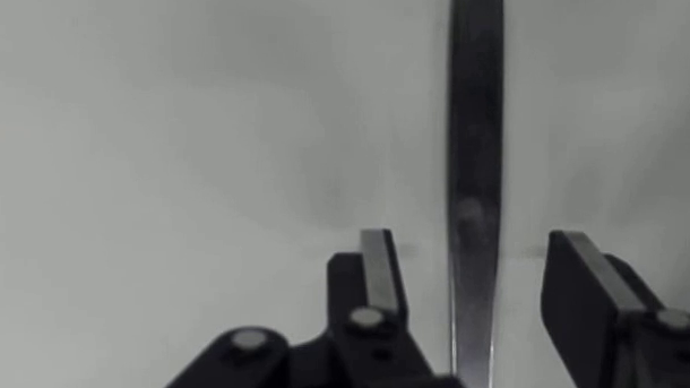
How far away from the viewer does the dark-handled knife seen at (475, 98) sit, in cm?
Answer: Estimated at 16.2 centimetres.
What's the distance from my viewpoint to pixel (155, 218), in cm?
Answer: I'd say 17.2 centimetres.
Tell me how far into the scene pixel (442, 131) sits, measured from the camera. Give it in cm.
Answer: It's roughly 16.8 centimetres from the lens.
